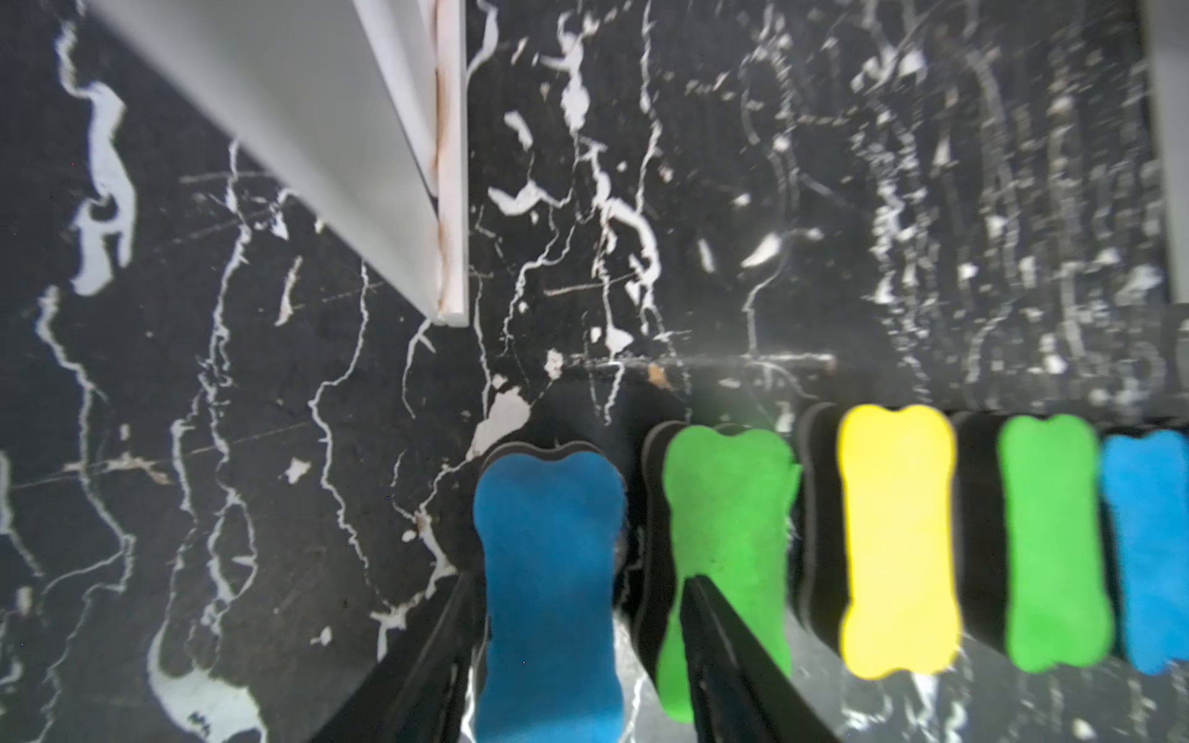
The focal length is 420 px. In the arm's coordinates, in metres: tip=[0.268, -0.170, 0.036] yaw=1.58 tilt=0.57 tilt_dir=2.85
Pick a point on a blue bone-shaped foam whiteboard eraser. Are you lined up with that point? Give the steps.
Blue bone-shaped foam whiteboard eraser: at (547, 514)
Going straight down, the gripper lands at: (577, 585)
Gap right in the image ≈ -0.007 m
Gap up in the image ≈ 0.016 m
Image right, in the arm's axes = (cos(yaw), sin(yaw)) = (cos(1.58), sin(1.58)) = (-0.009, 1.000)
Image up, in the arm's axes = (-sin(yaw), cos(yaw)) = (-1.000, -0.009)
Move = gap right × image right + gap up × image up = -0.007 × (-0.009, 1.000) + 0.016 × (-1.000, -0.009) = (-0.016, -0.007) m
New position = tip + move = (0.268, -0.170) + (-0.016, -0.007) = (0.252, -0.177) m
Distance to move = √((-0.016)² + (-0.007)²) = 0.017 m
Lined up (within 0.02 m)? 0.017 < 0.02, so yes
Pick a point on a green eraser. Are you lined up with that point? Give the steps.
Green eraser: at (727, 514)
Going straight down, the gripper lands at: (577, 585)
Gap right in the image ≈ 0.041 m
Gap up in the image ≈ 0.014 m
Image right, in the arm's axes = (cos(yaw), sin(yaw)) = (cos(1.58), sin(1.58)) = (-0.009, 1.000)
Image up, in the arm's axes = (-sin(yaw), cos(yaw)) = (-1.000, -0.009)
Move = gap right × image right + gap up × image up = 0.041 × (-0.009, 1.000) + 0.014 × (-1.000, -0.009) = (-0.014, 0.041) m
New position = tip + move = (0.268, -0.170) + (-0.014, 0.041) = (0.254, -0.129) m
Distance to move = √((-0.014)² + 0.041²) = 0.043 m
Lined up (within 0.02 m)? 0.043 ≥ 0.02, so no
